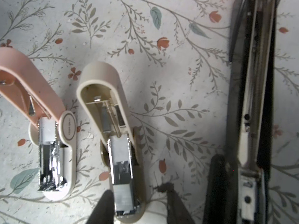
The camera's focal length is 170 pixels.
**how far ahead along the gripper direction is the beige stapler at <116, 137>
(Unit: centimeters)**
3.8 centimeters

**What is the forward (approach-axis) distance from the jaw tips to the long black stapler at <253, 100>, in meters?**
0.046 meters

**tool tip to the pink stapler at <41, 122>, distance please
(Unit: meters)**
0.095 meters

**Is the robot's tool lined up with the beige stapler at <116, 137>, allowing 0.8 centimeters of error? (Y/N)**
N

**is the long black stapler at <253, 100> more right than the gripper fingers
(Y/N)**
Y

